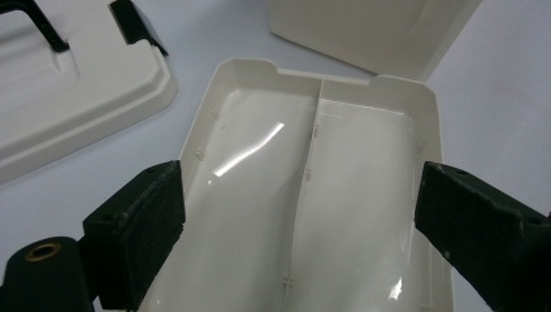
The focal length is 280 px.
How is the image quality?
Dim and slightly soft

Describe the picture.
Two dark gripper fingers frame an empty, off-white plastic tray with a divider, with other off-white plastic pieces nearby on a pale surface.

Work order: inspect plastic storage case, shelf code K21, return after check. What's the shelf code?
The shelf code is K21.

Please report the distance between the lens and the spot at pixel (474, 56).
0.259 metres

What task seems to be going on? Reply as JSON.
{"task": "unclear, possibly reaching toward an open plastic container"}

